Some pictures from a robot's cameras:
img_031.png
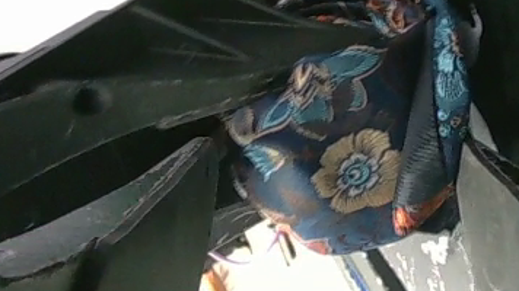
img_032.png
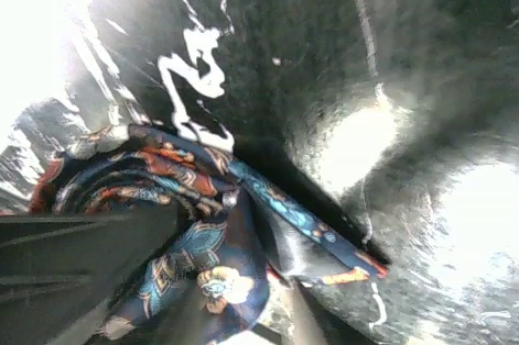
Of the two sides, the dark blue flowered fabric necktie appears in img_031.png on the right.
